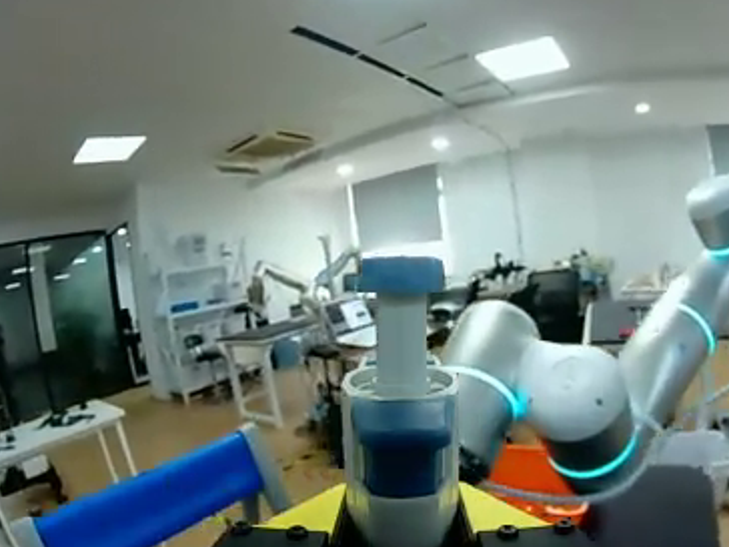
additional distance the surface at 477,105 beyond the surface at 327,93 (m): 0.5
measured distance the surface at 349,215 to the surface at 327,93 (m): 3.5
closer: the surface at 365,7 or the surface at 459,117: surface at 365,7
